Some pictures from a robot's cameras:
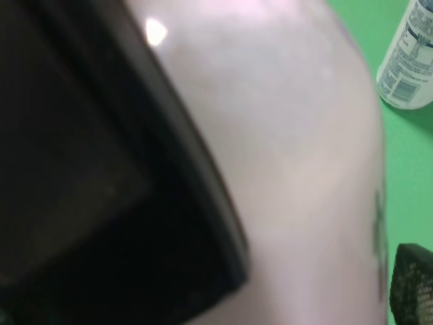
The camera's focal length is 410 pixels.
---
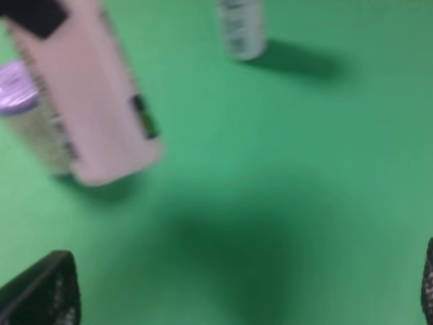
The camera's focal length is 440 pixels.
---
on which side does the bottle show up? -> left
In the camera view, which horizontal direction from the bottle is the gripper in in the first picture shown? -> left
